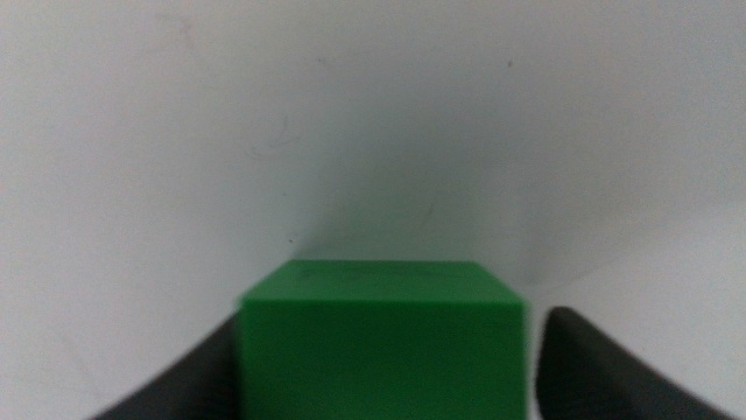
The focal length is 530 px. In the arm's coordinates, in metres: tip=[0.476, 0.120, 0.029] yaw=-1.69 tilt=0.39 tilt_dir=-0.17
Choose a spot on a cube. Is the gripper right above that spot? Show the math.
Cube: pixel (382, 338)
Spot straight below the gripper: (397, 355)
Offset right in the picture ≈ -0.005 m
Offset up in the picture ≈ 0.010 m
Picture right, in the arm's axes = (cos(yaw), sin(yaw)) = (cos(-1.69), sin(-1.69)) = (-0.119, -0.993)
Picture up, in the arm's axes = (-sin(yaw), cos(yaw)) = (0.993, -0.119)
Move = offset right × picture right + offset up × picture up = -0.005 × (-0.119, -0.993) + 0.010 × (0.993, -0.119) = (0.011, 0.004) m
Goal = tip + move = (0.476, 0.120) + (0.011, 0.004) = (0.487, 0.124) m
Length of the move = √(0.011² + 0.004²) = 0.012 m
Lined up (within 0.02 m)? 0.012 < 0.02, so yes
